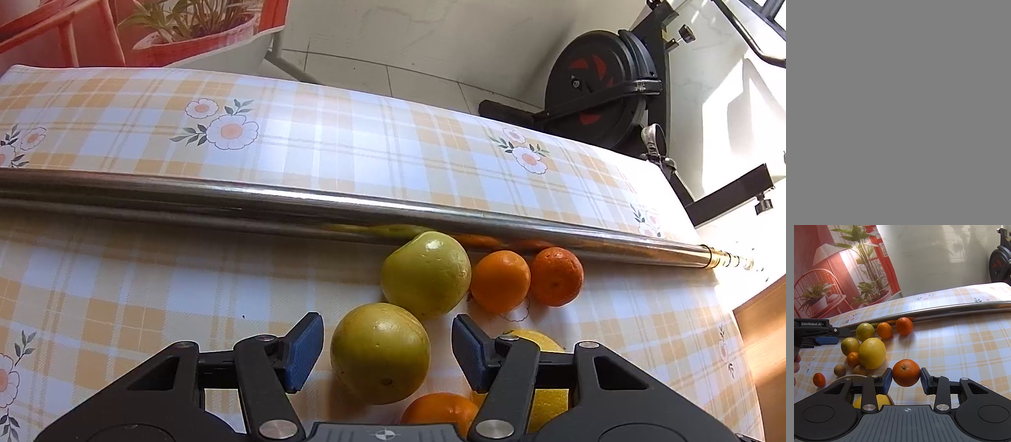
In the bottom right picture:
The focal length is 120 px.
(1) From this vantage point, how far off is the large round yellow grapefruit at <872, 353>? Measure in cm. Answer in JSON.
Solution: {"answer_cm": 21.6}
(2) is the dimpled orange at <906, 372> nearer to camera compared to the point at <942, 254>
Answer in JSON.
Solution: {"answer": true}
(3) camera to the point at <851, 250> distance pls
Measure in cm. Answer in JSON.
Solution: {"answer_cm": 76.8}
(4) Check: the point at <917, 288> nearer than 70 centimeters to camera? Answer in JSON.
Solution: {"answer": false}
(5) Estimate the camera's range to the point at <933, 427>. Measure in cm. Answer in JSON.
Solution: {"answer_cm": 4.1}
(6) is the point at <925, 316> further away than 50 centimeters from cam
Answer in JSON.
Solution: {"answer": false}
